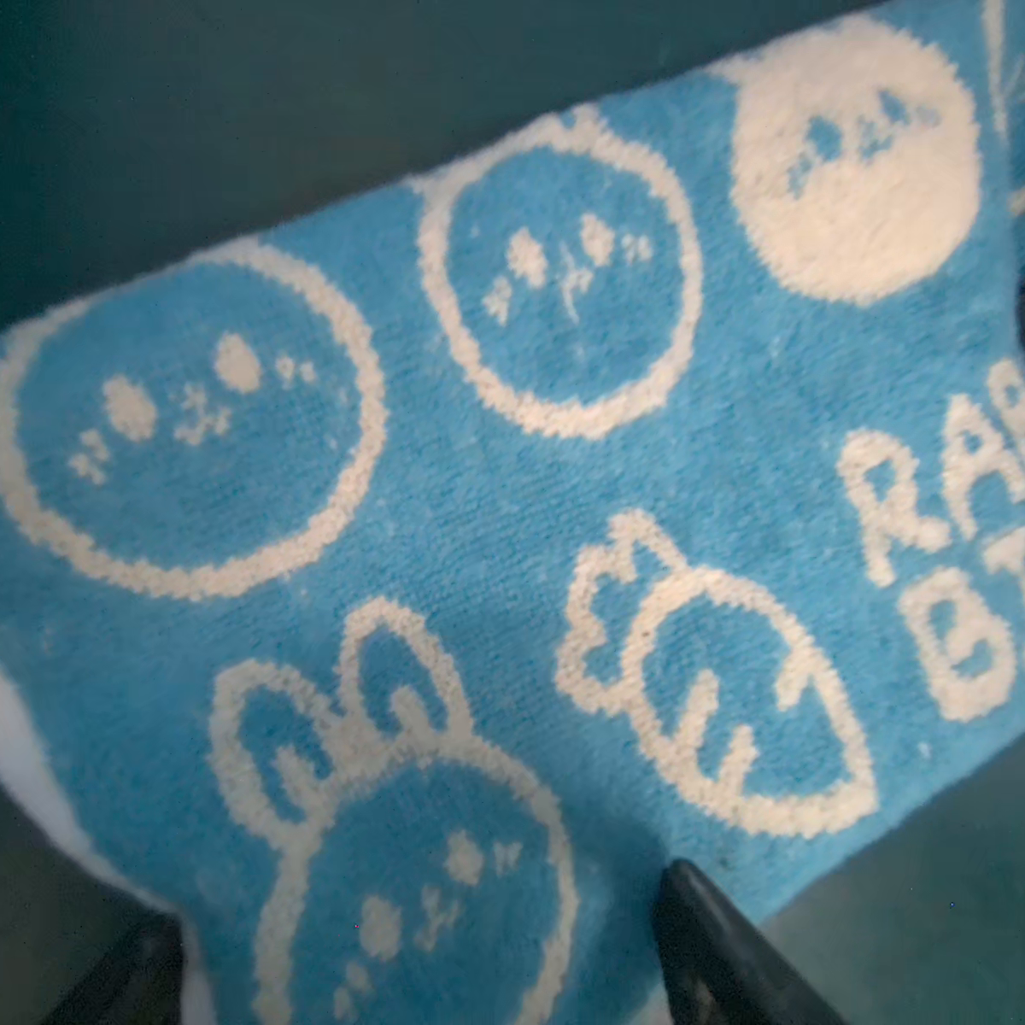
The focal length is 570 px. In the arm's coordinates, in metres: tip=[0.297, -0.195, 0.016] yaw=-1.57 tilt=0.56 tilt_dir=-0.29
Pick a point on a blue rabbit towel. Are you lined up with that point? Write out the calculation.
Blue rabbit towel: at (552, 528)
Going straight down, the gripper lands at: (425, 891)
Offset right in the picture ≈ 0.019 m
Offset up in the picture ≈ 0.055 m
Picture right, in the arm's axes = (cos(yaw), sin(yaw)) = (cos(-1.57), sin(-1.57)) = (0.001, -1.000)
Picture up, in the arm's axes = (-sin(yaw), cos(yaw)) = (1.000, 0.001)
Move = offset right * picture right + offset up * picture up = 0.019 * (0.001, -1.000) + 0.055 * (1.000, 0.001) = (0.055, -0.019) m
New position = tip + move = (0.297, -0.195) + (0.055, -0.019) = (0.352, -0.214) m
Length of the move = sqrt(0.055^2 + (-0.019)^2) = 0.058 m
Lined up (within 0.02 m)? 0.058 >= 0.02, so no
